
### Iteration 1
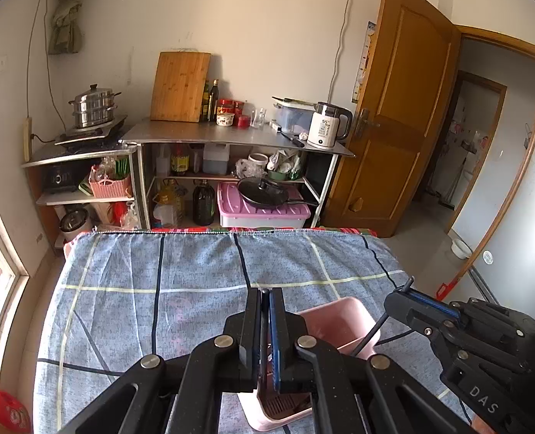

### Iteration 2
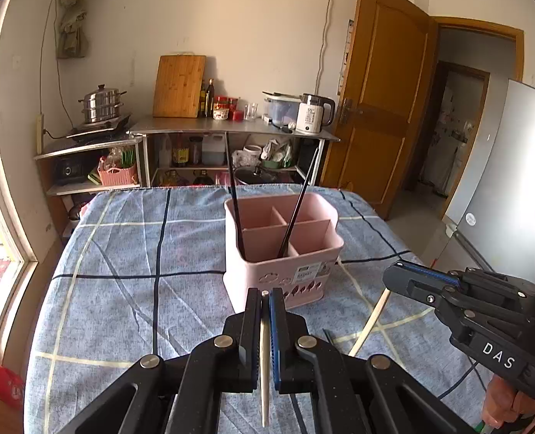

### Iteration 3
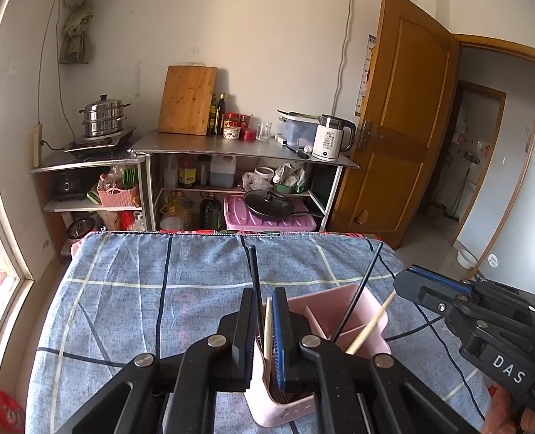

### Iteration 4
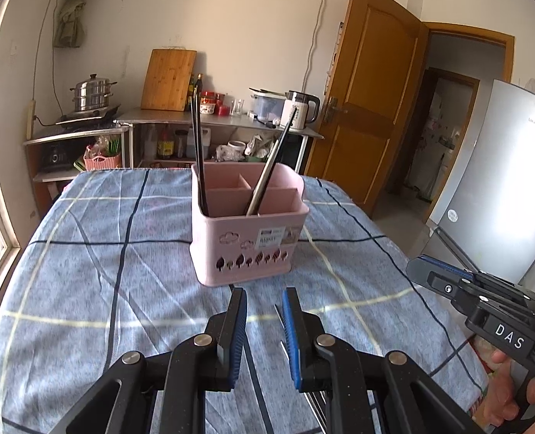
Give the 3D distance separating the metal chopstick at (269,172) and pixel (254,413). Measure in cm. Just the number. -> 28.1
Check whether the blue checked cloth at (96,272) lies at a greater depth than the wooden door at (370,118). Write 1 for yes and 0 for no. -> 0
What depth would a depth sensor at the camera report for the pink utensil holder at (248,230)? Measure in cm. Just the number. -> 28.8
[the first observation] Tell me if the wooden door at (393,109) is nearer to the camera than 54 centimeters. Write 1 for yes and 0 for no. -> 0
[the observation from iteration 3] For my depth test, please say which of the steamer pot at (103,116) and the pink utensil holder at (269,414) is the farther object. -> steamer pot
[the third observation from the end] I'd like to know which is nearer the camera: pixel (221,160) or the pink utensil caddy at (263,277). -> pink utensil caddy at (263,277)
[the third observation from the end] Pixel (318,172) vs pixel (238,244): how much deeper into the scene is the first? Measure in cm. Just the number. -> 129.3
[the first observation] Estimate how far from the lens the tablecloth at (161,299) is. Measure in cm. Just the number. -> 35.3
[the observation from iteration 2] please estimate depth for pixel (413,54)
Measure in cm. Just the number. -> 117.1
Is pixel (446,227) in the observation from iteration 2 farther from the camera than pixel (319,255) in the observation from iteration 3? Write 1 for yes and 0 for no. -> 1
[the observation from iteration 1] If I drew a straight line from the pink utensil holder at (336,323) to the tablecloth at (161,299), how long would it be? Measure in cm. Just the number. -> 28.0
